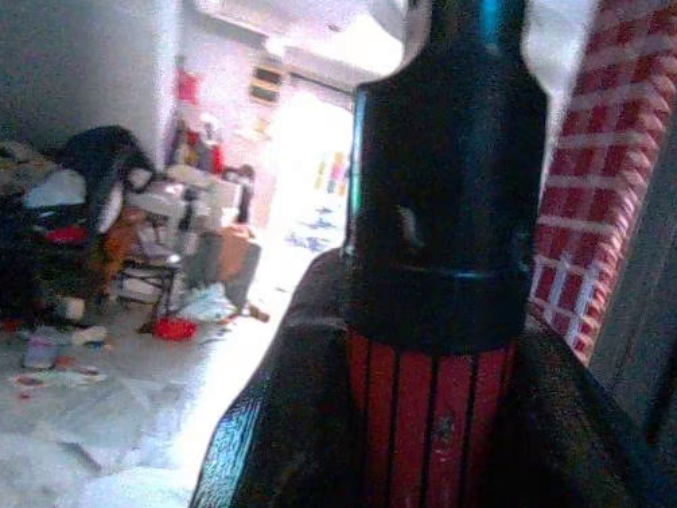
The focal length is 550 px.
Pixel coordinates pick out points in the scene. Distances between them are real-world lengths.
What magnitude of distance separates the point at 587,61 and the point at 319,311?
0.628 m

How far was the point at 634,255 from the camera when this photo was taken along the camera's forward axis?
21.65 inches

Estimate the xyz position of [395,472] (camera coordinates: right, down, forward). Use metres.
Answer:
(0.007, 0.026, 0.064)

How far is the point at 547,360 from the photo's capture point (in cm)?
6.7

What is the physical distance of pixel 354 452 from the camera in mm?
65

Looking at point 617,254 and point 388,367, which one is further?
point 617,254

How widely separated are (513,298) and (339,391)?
0.074ft

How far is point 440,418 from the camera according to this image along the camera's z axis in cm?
6.2

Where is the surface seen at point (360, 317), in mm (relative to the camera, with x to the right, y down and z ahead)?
(3, 7, 64)

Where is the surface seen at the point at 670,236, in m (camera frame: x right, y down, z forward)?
(0.348, -0.018, 0.552)

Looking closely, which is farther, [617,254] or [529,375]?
[617,254]

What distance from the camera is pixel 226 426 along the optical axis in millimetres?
60

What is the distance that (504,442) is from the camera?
0.213ft

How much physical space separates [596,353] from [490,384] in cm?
57.5

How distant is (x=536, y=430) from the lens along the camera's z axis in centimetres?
6.0

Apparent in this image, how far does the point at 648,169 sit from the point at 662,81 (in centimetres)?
8.1

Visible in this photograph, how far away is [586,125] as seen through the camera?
1.918 feet

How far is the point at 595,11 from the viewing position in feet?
1.944

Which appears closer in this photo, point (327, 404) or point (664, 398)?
point (327, 404)

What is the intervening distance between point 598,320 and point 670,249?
0.348ft
